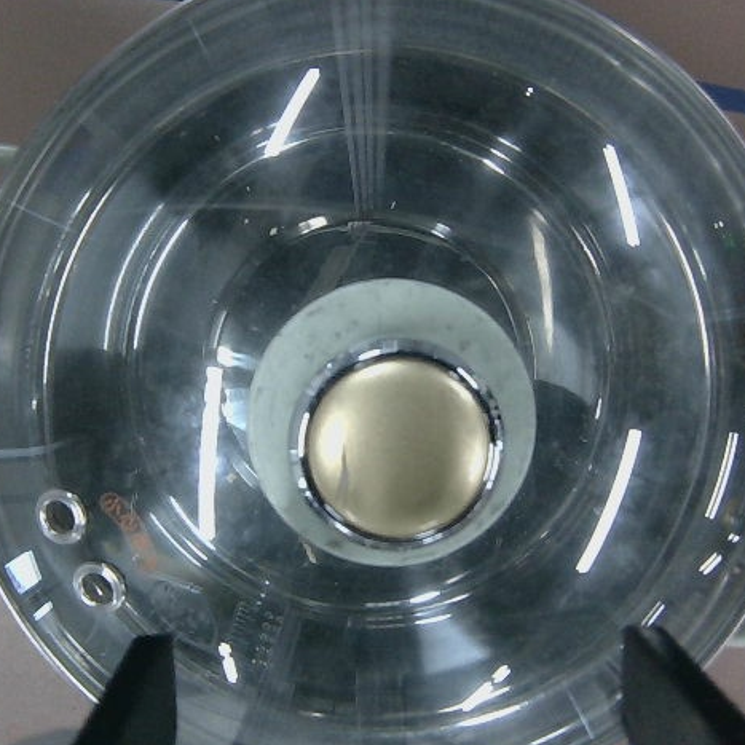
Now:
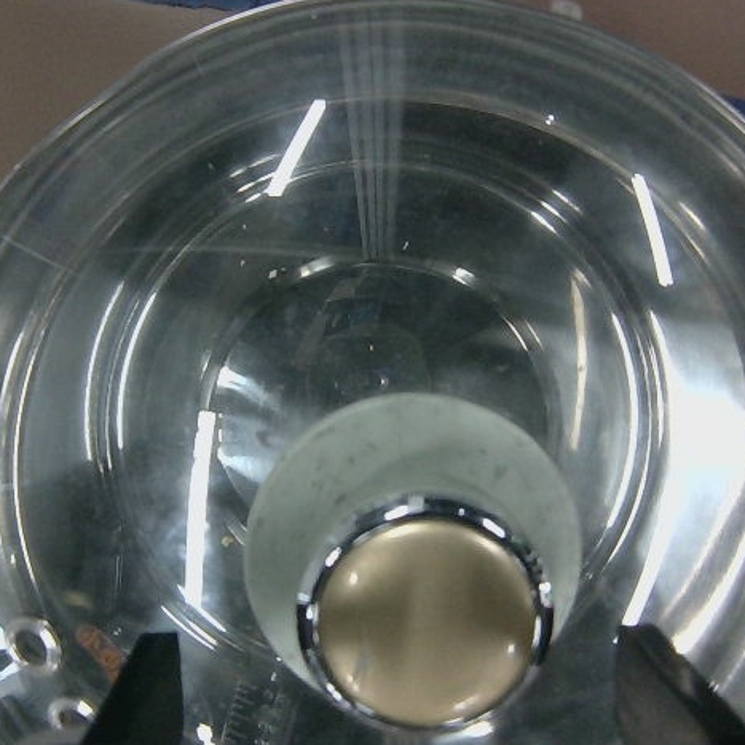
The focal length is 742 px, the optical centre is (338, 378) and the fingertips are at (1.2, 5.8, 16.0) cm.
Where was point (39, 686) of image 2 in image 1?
[65, 557]
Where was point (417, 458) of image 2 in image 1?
[392, 330]
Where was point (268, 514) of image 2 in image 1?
[267, 384]
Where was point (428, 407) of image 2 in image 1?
[402, 289]
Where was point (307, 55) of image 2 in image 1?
[299, 12]
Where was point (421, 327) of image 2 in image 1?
[408, 274]
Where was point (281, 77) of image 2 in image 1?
[277, 33]
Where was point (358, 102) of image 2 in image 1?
[347, 58]
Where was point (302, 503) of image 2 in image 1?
[296, 374]
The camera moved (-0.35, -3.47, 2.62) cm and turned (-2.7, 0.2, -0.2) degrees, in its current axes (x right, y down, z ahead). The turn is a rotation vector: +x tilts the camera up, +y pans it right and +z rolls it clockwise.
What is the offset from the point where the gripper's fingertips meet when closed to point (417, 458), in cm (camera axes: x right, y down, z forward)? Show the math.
Match in image 1: (392, 330)
Lens distortion: small
Without the rotation = (392, 330) rotated by (2.7, -0.2, 0.2) degrees = (390, 295)
Parallax in y = 295 - 458 = -163 px
Pixels from centre = 295 - 378 = -83 px
Depth = (focal length * move down - pixels from centre * move ahead) / parallax = (742 * (-3.47) - (-83) * 2.62) / (-163) = (-2574.74 - (-217.46)) / (-163) = -2357.28 / (-163) = 14.5 cm
Right of the camera = (x - centre x) * depth / focal length = (417 - 338) * 14.5 / 742 = 1.5 cm
Down from the camera = (y - centre y) * depth / focal length = (458 - 378) * 14.5 / 742 = 1.6 cm
From the fingertips = (right, down, depth) - fingertips = (1.5, 1.6, 14.5) - (1.2, 5.8, 16.0) = (0.3, -4.2, -1.5) cm
Between the fingers? no
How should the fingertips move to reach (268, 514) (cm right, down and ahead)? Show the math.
Match in image 1: (267, 384)
Lens distortion: small
Without the rotation = (267, 384) rotated by (2.7, -0.2, 0.2) degrees = (264, 349)
Parallax in y = 349 - 514 = -165 px
Pixels from centre = 349 - 378 = -29 px
Depth = (focal length * move down - pixels from centre * move ahead) / parallax = (742 * (-3.47) - (-29) * 2.62) / (-165) = (-2574.74 - (-75.98)) / (-165) = -2498.76 / (-165) = 15.1 cm
Right of the camera = (x - centre x) * depth / focal length = (268 - 338) * 15.1 / 742 = -1.4 cm
Down from the camera = (y - centre y) * depth / focal length = (514 - 378) * 15.1 / 742 = 2.8 cm
From the fingertips = (right, down, depth) - fingertips = (-1.4, 2.8, 15.1) - (1.2, 5.8, 16.0) = (-2.6, -3.0, -0.9) cm
Between the fingers? no
